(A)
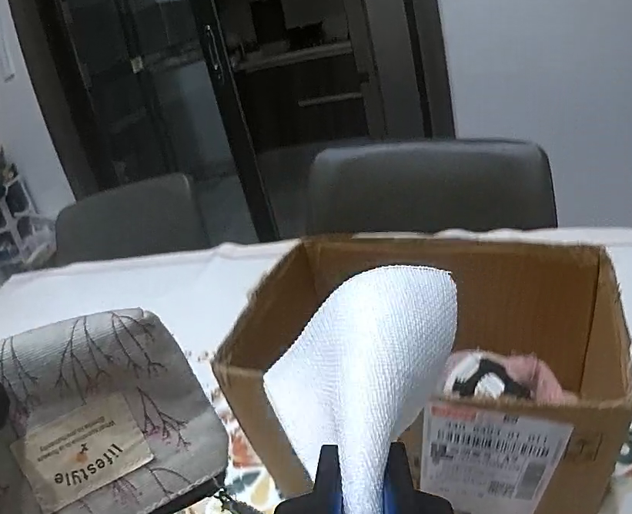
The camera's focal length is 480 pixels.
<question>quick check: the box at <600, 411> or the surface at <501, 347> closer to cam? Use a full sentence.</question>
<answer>Weighing the box at <600, 411> against the surface at <501, 347> for camera distance, the nearer is the box at <600, 411>.</answer>
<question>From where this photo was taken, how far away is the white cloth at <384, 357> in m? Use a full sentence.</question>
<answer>The distance between the lens and the white cloth at <384, 357> is 0.12 m.</answer>
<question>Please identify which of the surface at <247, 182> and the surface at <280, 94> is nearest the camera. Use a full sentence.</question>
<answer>Out of the surface at <247, 182> and the surface at <280, 94>, closest to the camera is the surface at <247, 182>.</answer>
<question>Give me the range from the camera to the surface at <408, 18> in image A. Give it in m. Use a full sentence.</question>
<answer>The camera depth at the surface at <408, 18> in image A is 1.27 m.</answer>
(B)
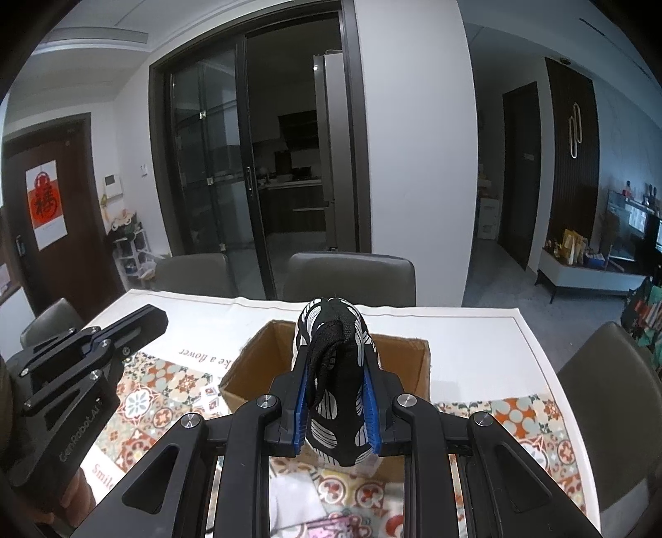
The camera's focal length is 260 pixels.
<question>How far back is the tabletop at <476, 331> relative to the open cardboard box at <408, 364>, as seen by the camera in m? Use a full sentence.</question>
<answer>Along the depth axis, the tabletop at <476, 331> lies beyond the open cardboard box at <408, 364> by 0.19 m.</answer>
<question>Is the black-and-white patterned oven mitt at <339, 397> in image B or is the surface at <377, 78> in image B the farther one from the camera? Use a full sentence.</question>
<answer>Seen from the camera, of the black-and-white patterned oven mitt at <339, 397> in image B and the surface at <377, 78> in image B the further one is the surface at <377, 78> in image B.</answer>
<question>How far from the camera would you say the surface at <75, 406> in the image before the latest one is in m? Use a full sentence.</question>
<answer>The surface at <75, 406> in the image before the latest one appears at a camera distance of 0.14 m.</answer>
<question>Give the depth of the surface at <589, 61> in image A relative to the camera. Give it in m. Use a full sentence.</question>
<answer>The distance between the lens and the surface at <589, 61> in image A is 1.09 m.</answer>
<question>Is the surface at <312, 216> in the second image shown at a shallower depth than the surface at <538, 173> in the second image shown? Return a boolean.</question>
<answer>False</answer>
